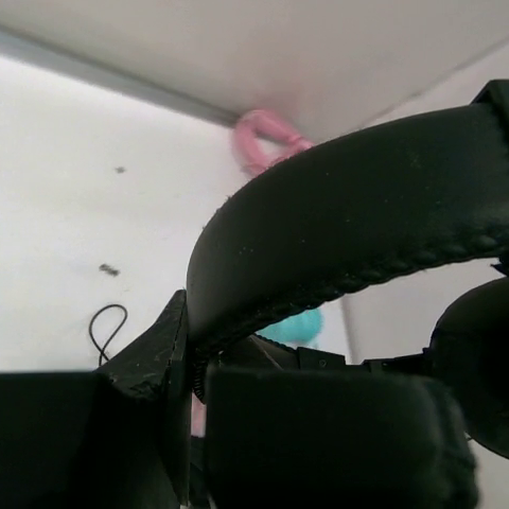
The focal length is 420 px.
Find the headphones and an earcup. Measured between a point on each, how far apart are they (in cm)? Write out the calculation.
Headphones: at (380, 204), depth ≈ 6.6 cm
Earcup: at (495, 339), depth ≈ 16.0 cm
Offset in the image plane ≈ 9.1 cm
Depth offset = 16.0 − 6.6 = 9.4 cm
Straight-line distance = √(offset in the image plane² + depth offset²) = √(9.1² + 9.4²) = 13.1 cm
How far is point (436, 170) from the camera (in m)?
0.063
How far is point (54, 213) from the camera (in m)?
0.581
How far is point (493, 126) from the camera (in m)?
0.064
